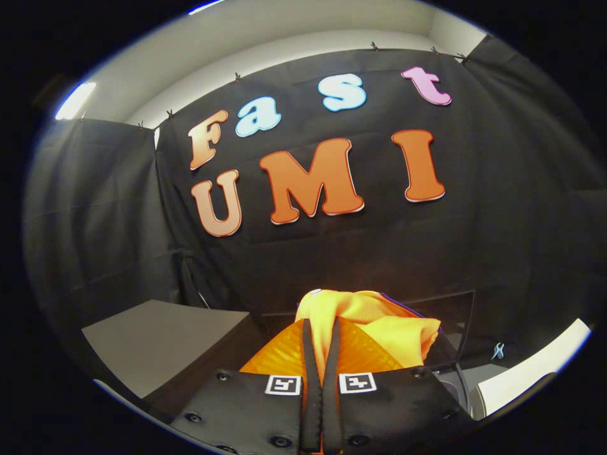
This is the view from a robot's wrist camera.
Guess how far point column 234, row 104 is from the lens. 0.815 m from the camera.
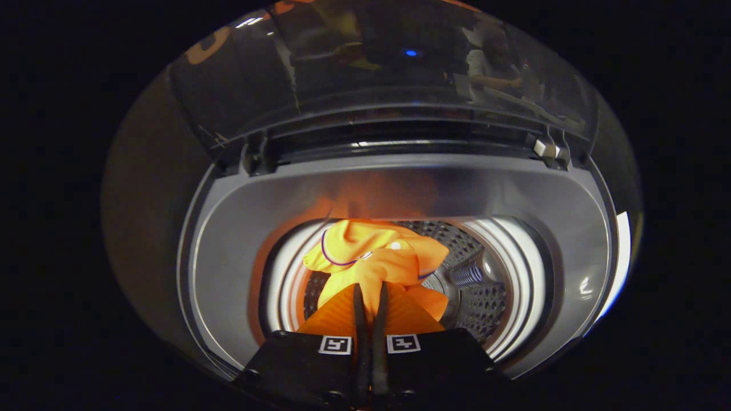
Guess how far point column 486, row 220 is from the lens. 0.180 m from the camera.
